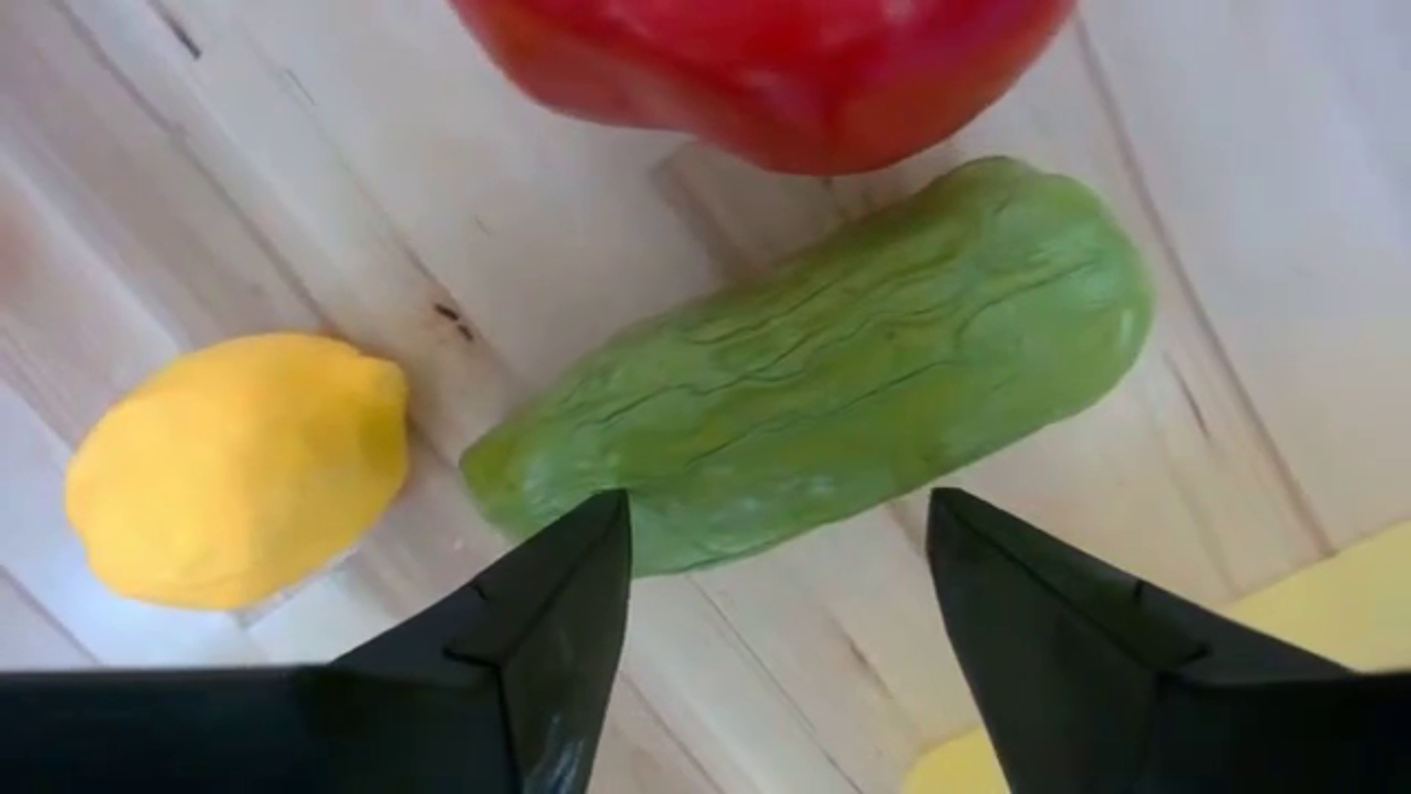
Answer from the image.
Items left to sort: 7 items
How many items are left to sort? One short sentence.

There are 7 items left to sort.

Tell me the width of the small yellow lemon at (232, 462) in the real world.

46 millimeters

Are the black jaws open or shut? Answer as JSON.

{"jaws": "open"}

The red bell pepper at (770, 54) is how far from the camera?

It's roughly 65 millimeters from the lens.

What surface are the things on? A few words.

A light wooden surface

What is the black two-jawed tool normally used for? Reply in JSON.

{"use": "grasping and picking up objects"}

